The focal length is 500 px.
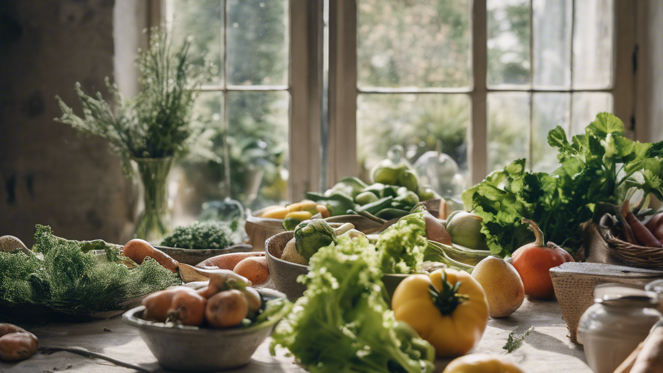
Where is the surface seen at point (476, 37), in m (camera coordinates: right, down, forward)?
(0.59, -0.61, 2.03)

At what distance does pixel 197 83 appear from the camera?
6.02 ft

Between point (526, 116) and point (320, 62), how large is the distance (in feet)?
2.93

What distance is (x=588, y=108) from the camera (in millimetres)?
2109

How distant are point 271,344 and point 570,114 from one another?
6.31 ft

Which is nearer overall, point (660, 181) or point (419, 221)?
point (419, 221)

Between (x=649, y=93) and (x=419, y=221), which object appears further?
(x=649, y=93)

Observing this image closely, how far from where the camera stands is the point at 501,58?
205cm

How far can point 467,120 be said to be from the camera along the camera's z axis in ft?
6.82

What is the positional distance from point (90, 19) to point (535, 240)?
1689 millimetres

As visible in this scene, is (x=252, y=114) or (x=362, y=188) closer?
(x=362, y=188)

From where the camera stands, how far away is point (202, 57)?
2.03 meters

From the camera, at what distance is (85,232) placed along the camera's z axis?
1864 millimetres

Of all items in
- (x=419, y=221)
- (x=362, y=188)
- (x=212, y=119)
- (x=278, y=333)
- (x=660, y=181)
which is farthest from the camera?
(x=212, y=119)

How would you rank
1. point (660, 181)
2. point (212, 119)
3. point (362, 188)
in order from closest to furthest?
point (660, 181) → point (362, 188) → point (212, 119)

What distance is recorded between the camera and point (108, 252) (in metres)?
1.04

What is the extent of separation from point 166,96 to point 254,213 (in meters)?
0.53

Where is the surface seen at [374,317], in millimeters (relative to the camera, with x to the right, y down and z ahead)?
(46, 140, 532)

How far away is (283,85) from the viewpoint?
207 cm

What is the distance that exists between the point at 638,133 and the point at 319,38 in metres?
1.37

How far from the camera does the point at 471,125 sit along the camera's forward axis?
6.79 feet

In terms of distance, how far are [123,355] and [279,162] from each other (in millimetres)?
1387

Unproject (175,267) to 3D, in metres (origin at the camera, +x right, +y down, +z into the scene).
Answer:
(-0.34, 0.18, 1.09)
